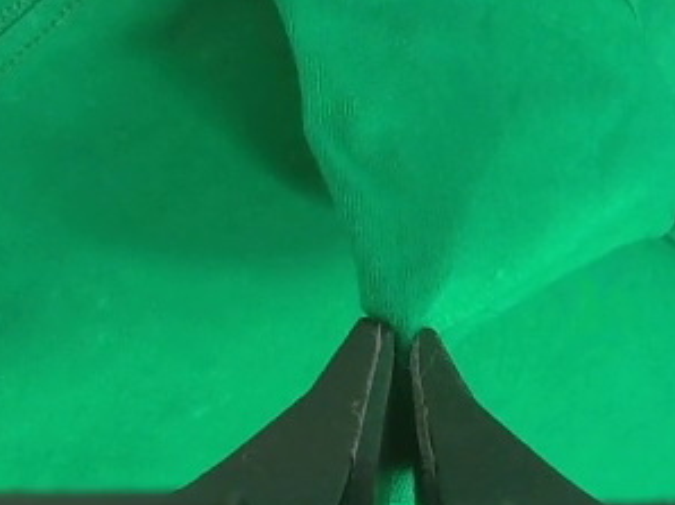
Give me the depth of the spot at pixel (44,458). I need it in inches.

Close to 10in.

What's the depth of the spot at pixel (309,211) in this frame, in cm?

Its depth is about 25cm.

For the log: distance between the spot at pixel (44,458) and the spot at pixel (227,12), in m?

The distance is about 0.13m.

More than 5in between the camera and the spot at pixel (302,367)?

yes

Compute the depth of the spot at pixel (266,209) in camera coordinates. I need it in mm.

244mm or so.

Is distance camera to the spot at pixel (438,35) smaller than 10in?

yes

